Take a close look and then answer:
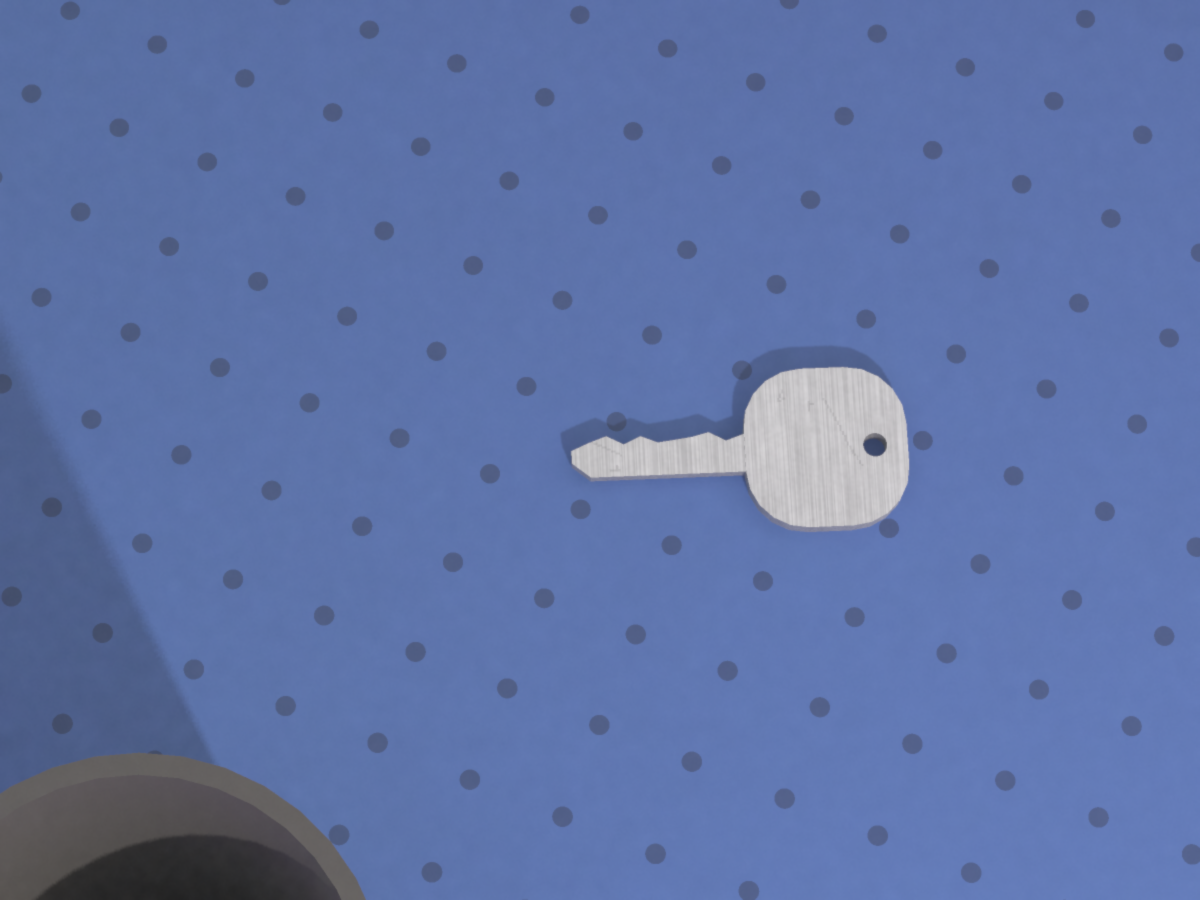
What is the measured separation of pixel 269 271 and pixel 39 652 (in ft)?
0.243

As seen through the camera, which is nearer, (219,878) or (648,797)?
(219,878)

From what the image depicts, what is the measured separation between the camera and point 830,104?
0.591 m

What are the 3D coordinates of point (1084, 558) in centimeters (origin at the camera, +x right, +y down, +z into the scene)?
(8.0, 1.8, 57.3)

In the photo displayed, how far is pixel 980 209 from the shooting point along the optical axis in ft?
1.925

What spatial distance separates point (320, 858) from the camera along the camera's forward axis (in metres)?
0.466

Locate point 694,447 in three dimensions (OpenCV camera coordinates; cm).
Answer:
(1.6, 0.0, 57.2)

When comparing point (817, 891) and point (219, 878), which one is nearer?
point (219, 878)

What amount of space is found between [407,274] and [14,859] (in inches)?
5.51

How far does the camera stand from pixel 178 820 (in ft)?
1.605

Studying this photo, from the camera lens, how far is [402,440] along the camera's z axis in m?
0.574

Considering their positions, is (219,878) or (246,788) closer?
(246,788)

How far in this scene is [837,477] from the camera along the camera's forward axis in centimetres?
57.1

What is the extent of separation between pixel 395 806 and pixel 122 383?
84 millimetres

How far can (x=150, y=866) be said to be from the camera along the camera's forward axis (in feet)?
1.687

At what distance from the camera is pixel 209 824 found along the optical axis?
1.601 feet

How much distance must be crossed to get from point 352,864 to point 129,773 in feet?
0.311
